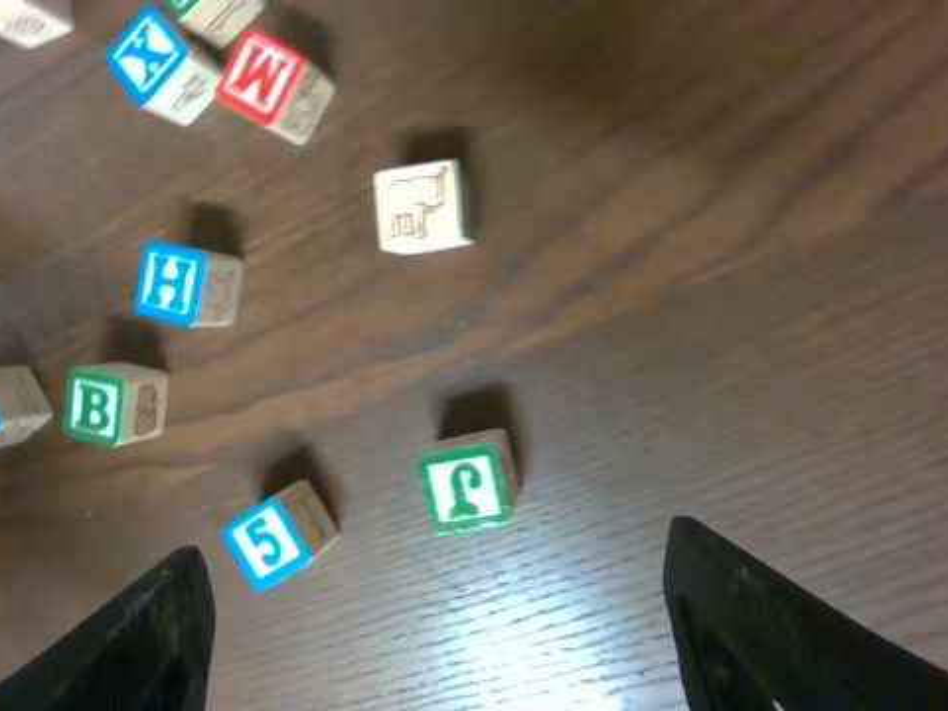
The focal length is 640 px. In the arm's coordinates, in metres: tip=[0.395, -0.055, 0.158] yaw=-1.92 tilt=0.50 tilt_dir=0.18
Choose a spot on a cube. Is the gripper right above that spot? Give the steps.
Cube: pixel (275, 87)
Where the gripper would land: (530, 438)
Gap right in the picture: about -0.093 m
Gap up in the picture: about 0.136 m
Picture right, in the arm's axes = (cos(yaw), sin(yaw)) = (cos(-1.92), sin(-1.92)) = (-0.342, -0.940)
Picture up, in the arm's axes = (-sin(yaw), cos(yaw)) = (0.940, -0.342)
Move = gap right * picture right + gap up * picture up = -0.093 * (-0.342, -0.940) + 0.136 * (0.940, -0.342) = (0.160, 0.041) m
New position = tip + move = (0.395, -0.055) + (0.160, 0.041) = (0.555, -0.014) m
Distance to move = sqrt(0.160^2 + 0.041^2) = 0.165 m
Lined up (within 0.02 m)? 0.165 >= 0.02, so no
